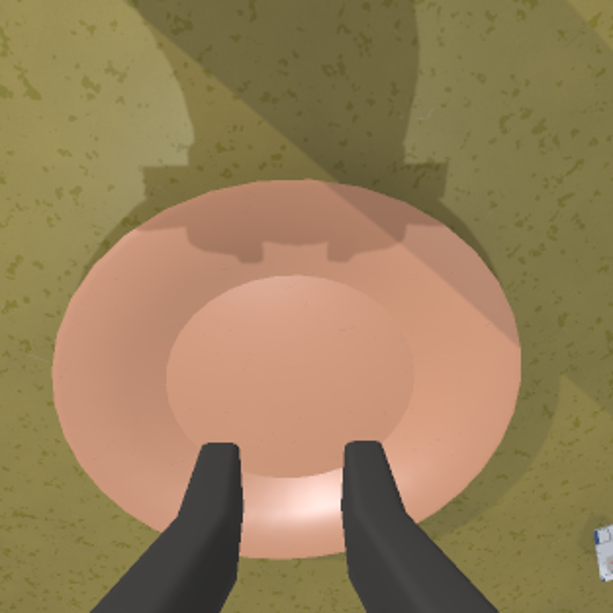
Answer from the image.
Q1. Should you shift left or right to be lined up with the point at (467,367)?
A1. right

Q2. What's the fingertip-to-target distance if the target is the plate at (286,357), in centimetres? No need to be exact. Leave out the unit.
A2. 11

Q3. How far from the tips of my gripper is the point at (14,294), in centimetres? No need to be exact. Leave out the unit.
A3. 16

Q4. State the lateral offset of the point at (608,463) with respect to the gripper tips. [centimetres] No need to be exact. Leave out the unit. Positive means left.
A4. -17

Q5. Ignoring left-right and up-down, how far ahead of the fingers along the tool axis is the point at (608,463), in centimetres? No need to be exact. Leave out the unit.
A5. 11

